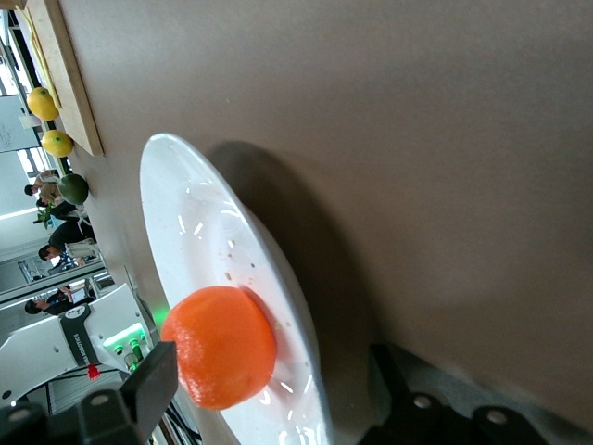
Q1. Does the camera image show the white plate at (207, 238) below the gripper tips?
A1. nope

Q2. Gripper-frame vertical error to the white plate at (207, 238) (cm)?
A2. up by 3.9

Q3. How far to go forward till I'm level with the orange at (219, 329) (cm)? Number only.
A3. 3.3

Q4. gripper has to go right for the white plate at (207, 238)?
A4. nope

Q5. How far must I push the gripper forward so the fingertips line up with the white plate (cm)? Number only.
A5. 9.1

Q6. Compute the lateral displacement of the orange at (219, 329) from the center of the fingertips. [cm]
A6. left by 3.3

